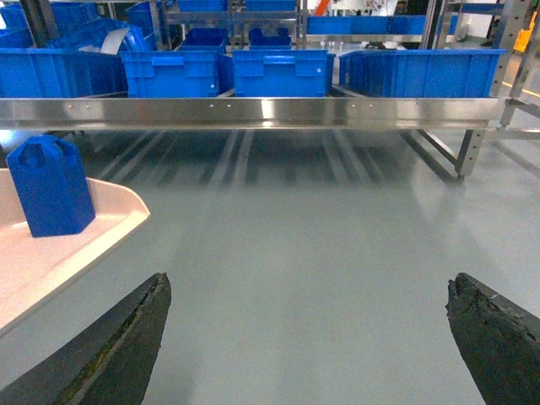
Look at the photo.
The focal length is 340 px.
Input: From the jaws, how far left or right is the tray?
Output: From here, 0.205 meters to the left.
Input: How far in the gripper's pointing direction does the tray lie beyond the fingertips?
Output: 0.131 meters.
